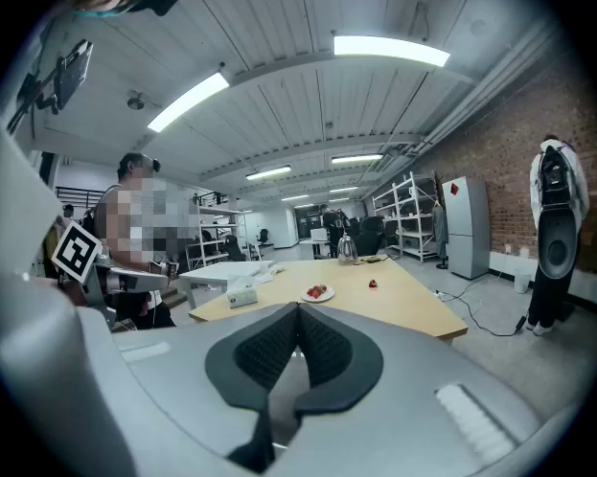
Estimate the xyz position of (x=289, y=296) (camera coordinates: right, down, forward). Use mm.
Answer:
(-40, 270, 649)

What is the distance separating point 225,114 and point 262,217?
3.930m

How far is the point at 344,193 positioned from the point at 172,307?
18.943 feet

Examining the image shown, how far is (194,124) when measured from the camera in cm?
161.9

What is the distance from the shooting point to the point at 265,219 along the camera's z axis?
5.363 m

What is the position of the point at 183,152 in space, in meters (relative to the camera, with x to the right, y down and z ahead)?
(-2.350, -1.723, 2.218)

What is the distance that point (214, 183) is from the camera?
397.1 centimetres

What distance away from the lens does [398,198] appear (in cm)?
355.8

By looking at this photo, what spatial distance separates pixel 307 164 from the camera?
3838mm

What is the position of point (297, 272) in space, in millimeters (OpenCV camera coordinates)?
(-7, 243, 1019)

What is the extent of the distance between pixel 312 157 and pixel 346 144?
1.079 m

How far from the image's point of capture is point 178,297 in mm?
2225

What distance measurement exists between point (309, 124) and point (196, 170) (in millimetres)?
2998

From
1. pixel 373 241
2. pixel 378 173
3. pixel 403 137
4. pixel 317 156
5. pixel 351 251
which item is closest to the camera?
pixel 351 251

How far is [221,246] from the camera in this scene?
4.124 metres

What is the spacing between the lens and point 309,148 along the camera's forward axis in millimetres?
2758

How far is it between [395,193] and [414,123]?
182.4 centimetres

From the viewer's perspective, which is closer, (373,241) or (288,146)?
(373,241)

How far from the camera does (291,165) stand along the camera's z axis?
12.468 ft

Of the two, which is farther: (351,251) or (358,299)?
(351,251)

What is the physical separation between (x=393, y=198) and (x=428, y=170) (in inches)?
73.24

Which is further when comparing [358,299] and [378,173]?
[378,173]

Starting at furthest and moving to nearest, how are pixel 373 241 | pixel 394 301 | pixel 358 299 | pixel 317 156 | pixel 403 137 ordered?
pixel 317 156 → pixel 403 137 → pixel 373 241 → pixel 358 299 → pixel 394 301
